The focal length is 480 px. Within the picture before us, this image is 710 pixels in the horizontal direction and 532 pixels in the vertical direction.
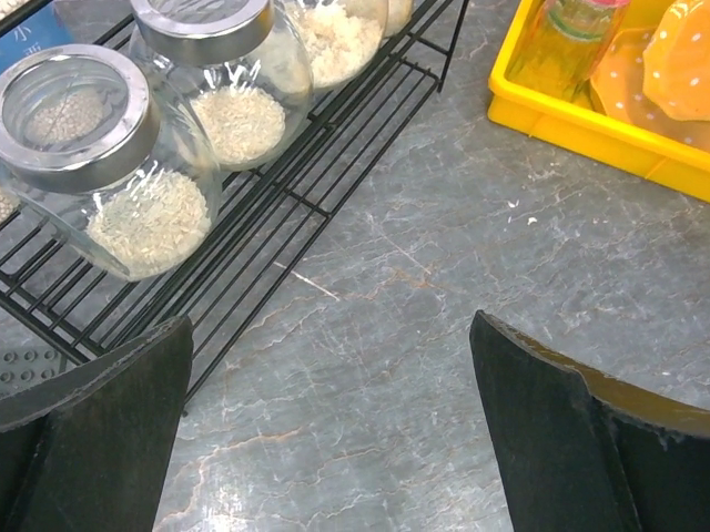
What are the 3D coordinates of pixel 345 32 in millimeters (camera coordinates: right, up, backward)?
(-7, 158, -321)

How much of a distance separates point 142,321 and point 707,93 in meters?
0.501

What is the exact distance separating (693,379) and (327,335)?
32.5 cm

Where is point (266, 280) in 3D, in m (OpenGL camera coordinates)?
(-0.080, -0.014, -0.429)

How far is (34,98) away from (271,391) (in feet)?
0.891

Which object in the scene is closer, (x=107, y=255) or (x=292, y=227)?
(x=107, y=255)

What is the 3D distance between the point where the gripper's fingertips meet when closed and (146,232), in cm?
12.6

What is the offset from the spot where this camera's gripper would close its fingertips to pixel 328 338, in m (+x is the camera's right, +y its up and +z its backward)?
(-0.016, -0.043, -0.266)

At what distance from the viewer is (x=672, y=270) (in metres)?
0.469

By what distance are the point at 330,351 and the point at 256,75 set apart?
23.9 centimetres

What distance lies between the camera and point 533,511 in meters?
0.105

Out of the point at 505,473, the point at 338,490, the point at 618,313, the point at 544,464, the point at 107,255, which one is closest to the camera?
the point at 544,464

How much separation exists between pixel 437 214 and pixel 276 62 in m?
0.259

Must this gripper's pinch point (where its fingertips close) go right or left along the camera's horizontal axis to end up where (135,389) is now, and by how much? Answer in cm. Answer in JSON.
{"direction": "left", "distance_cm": 4.1}

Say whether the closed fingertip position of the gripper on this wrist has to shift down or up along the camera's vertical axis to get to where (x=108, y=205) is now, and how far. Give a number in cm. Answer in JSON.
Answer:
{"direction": "up", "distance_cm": 4.6}

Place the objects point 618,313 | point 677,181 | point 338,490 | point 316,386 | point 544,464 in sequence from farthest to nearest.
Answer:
point 677,181
point 618,313
point 316,386
point 338,490
point 544,464

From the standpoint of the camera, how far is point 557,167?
0.506 metres

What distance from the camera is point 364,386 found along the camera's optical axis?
1.315ft

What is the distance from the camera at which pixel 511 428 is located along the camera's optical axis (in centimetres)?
11.7

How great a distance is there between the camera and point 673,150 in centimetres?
44.7

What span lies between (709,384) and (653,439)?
1.499 ft

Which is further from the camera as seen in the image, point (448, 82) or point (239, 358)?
point (448, 82)

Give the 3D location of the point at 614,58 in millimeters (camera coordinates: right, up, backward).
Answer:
(298, 240, -556)

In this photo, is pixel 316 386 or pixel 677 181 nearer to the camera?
pixel 316 386

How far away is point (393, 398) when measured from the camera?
1.308ft

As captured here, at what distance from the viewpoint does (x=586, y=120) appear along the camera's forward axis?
457mm

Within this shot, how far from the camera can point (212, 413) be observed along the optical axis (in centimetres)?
38.1
